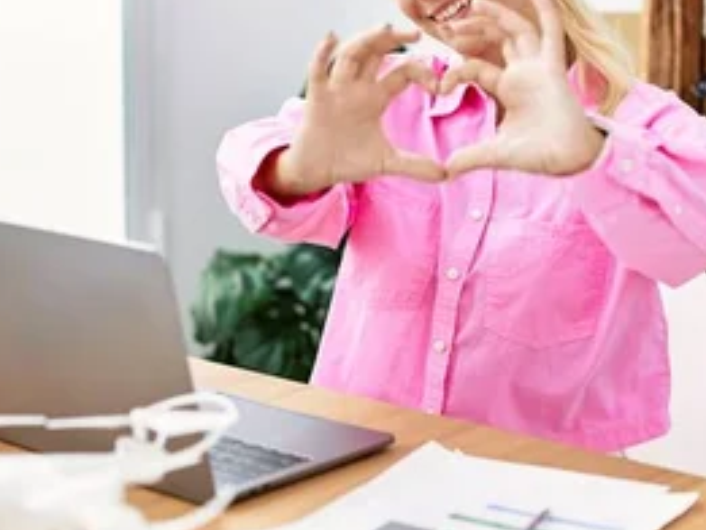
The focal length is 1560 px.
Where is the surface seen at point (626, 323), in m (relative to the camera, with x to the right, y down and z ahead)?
(0.28, 0.06, 1.61)

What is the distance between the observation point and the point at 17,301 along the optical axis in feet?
3.80

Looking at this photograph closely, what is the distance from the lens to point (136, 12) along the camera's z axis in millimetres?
2907

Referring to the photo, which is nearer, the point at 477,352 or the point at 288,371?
the point at 477,352

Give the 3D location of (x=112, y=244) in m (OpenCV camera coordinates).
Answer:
(-0.16, -0.01, 1.03)

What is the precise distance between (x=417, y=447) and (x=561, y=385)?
0.33 meters

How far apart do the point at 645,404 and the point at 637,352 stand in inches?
2.1

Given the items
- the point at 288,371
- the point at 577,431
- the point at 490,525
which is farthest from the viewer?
the point at 288,371

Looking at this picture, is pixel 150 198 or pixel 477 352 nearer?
pixel 477 352

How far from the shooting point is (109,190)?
117 inches

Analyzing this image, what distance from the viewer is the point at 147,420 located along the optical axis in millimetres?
974

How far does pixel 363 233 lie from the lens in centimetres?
166

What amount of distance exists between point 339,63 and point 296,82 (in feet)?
6.07

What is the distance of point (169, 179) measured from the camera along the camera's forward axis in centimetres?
301

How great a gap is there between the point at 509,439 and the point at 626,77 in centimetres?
44

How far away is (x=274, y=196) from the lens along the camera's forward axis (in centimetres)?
151

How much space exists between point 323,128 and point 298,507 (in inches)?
14.4

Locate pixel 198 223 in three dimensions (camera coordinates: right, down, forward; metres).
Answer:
(-0.31, -0.08, 3.09)

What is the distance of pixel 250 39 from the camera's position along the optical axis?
3.09 m

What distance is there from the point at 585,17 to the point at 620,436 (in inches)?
16.9

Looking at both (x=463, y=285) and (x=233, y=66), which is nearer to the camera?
(x=463, y=285)

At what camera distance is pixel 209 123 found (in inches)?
120

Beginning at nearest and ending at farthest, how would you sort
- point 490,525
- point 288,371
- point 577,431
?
point 490,525
point 577,431
point 288,371
